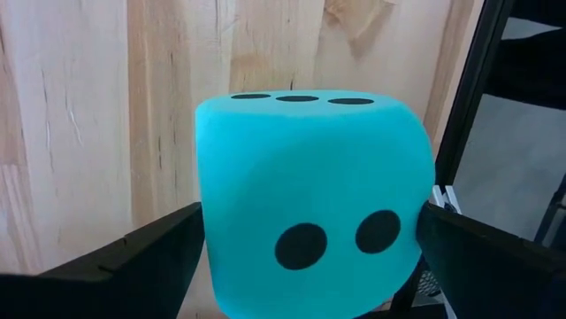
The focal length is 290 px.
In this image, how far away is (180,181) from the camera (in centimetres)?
14.8

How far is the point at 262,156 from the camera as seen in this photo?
0.076m

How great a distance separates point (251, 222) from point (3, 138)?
126mm

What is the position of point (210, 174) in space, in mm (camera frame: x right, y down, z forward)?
(-21, 3, 81)

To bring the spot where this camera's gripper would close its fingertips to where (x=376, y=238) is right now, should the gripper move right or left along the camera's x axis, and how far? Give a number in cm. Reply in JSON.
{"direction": "right", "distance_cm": 2.0}

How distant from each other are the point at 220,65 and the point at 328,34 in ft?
0.179

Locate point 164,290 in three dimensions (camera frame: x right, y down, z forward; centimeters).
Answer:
(-3.3, 3.5, 7.7)

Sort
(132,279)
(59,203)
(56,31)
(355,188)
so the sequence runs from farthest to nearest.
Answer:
(59,203), (56,31), (355,188), (132,279)

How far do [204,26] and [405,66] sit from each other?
0.344 feet

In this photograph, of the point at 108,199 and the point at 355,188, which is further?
the point at 108,199

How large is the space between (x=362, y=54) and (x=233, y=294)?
0.126 m

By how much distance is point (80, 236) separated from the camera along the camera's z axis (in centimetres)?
14.6

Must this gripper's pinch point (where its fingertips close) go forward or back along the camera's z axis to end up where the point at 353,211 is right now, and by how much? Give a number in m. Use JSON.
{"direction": "back", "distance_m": 0.022}

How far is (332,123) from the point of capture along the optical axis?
7.8 centimetres

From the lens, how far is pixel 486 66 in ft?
0.538

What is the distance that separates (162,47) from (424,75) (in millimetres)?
135

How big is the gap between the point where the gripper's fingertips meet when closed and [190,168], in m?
0.072

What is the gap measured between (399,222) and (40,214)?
0.538ft

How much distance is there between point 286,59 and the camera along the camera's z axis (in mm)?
139

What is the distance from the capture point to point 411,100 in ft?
0.531

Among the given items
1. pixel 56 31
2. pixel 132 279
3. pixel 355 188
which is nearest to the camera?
pixel 132 279

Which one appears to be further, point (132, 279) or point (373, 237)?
point (373, 237)

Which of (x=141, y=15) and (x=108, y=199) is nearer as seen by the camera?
(x=141, y=15)

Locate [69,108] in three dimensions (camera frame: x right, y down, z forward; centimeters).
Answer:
(-9.6, -2.4, 12.6)

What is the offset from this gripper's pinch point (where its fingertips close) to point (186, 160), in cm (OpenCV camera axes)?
(-6.1, -2.0, 3.6)

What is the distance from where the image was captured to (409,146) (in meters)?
0.090

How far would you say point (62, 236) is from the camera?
0.144 meters
